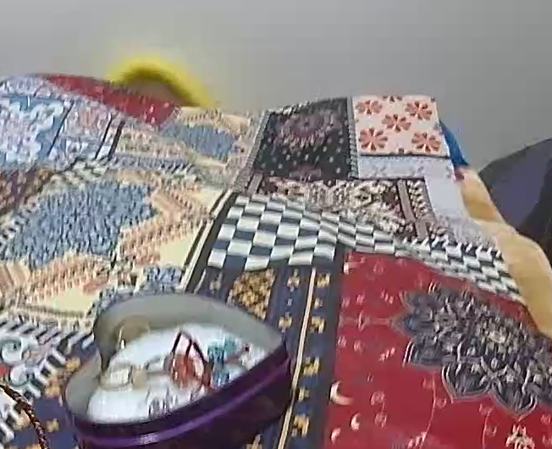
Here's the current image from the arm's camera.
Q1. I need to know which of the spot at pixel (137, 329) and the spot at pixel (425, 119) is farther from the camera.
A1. The spot at pixel (425, 119).

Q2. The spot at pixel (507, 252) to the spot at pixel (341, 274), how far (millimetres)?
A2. 244 millimetres.

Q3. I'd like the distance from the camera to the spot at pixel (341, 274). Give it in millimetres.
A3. 320 millimetres.

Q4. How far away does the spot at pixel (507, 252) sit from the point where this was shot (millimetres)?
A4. 478 millimetres.

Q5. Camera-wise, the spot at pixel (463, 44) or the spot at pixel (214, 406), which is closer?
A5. The spot at pixel (214, 406).

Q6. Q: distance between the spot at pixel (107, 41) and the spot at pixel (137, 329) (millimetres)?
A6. 1335 millimetres.

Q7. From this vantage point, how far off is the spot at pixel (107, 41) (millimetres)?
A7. 1388 millimetres.

